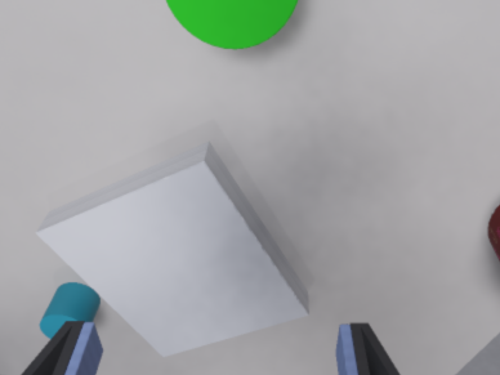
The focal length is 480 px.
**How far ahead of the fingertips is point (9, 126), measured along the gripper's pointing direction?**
0.209 meters ahead.

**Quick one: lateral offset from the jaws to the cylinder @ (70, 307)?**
Maybe 0.141 meters left.

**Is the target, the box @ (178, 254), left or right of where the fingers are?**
I'd say left.

